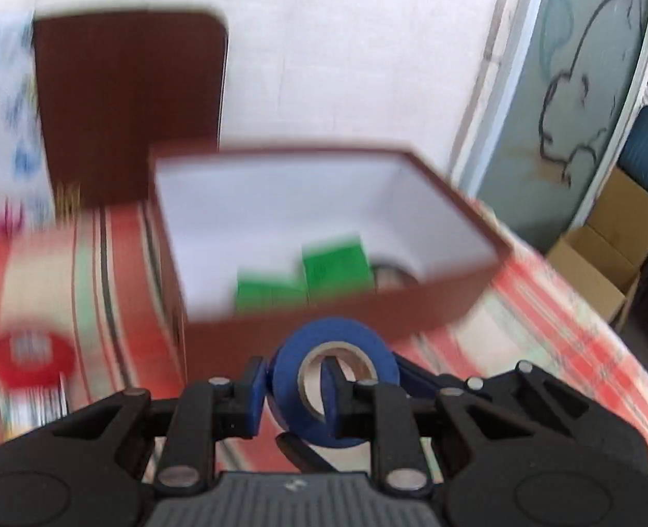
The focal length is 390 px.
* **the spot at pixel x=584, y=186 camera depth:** 1.201 meters
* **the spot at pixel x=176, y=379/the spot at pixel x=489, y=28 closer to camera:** the spot at pixel x=176, y=379
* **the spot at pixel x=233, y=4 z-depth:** 0.354 meters
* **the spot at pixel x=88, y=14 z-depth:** 0.263 meters
